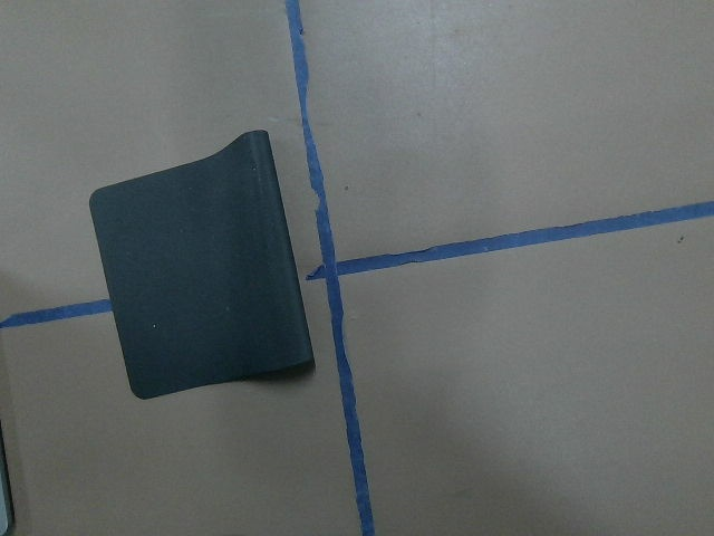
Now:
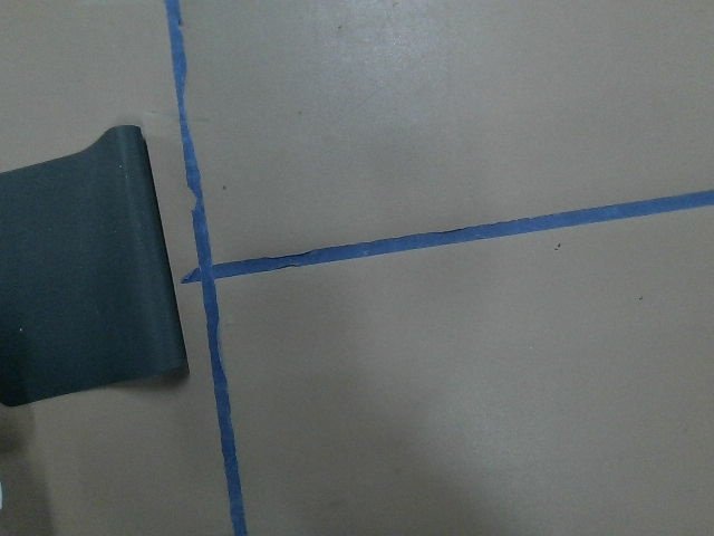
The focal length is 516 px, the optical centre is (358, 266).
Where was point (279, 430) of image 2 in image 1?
[403, 421]
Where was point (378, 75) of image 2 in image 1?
[495, 75]
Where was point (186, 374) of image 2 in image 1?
[312, 367]
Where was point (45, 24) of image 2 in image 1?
[173, 37]
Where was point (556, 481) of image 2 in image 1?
[683, 472]
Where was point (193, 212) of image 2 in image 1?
[317, 212]
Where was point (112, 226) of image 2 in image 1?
[242, 226]
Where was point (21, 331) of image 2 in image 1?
[155, 327]
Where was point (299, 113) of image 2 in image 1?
[418, 114]
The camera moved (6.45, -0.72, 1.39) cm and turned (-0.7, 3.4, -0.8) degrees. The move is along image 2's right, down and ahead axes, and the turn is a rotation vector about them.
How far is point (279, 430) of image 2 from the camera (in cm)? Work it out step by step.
In image 1: (403, 421)
Lens distortion: small
Without the rotation = (403, 421) rotated by (0.7, -3.4, 0.8) degrees = (370, 414)
Parallax in x = 370 − 279 = 91 px
Pixels from centre = 370 − 358 = 12 px
Depth = (focal length × move right − pixels from centre × move ahead) ÷ parallax = (516 × 6.45 − 12 × 1.39) ÷ 91 = (3328.2 − 16.68) ÷ 91 = 3311.52 ÷ 91 = 36.4 cm
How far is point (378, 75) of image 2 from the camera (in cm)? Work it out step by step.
In image 1: (495, 75)
Lens distortion: small
Without the rotation = (495, 75) rotated by (0.7, -3.4, 0.8) degrees = (466, 72)
Parallax in x = 466 − 378 = 88 px
Pixels from centre = 466 − 358 = 108 px
Depth = (focal length × move right − pixels from centre × move ahead) ÷ parallax = (516 × 6.45 − 108 × 1.39) ÷ 88 = (3328.2 − 150.12) ÷ 88 = 3178.08 ÷ 88 = 36.1 cm
